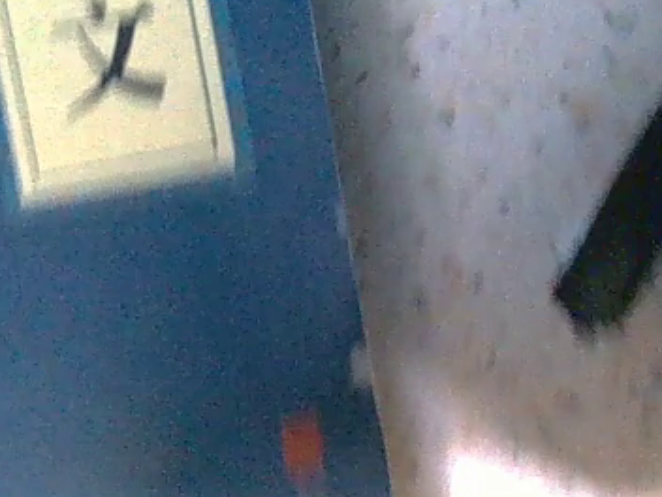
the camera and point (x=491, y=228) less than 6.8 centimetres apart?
no
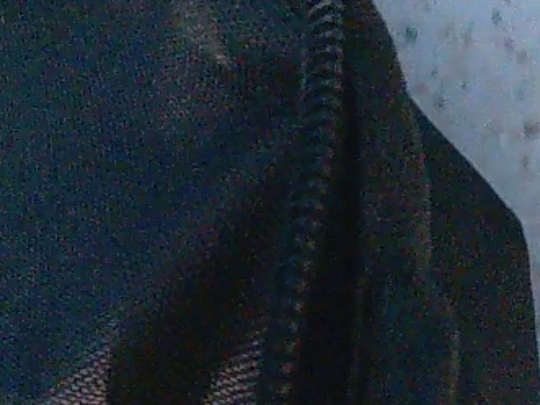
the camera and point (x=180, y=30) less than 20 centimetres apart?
yes
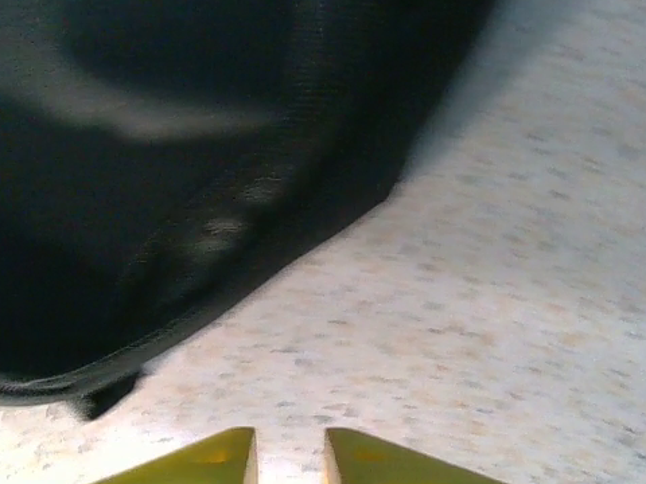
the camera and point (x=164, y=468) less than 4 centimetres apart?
no
